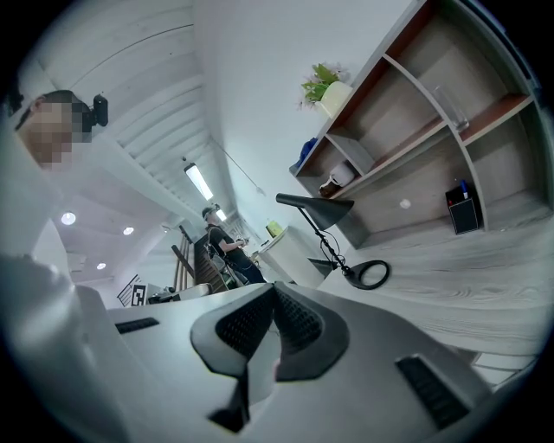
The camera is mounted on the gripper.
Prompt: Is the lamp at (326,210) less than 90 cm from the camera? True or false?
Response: true

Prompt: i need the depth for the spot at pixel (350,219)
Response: Maybe 71.0 cm.

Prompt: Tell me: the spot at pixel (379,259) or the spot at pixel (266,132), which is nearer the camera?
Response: Should be the spot at pixel (379,259).

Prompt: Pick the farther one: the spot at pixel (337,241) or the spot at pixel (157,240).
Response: The spot at pixel (157,240), I'd say.

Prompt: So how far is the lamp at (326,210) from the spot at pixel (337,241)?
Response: It comes to 82.0 cm.

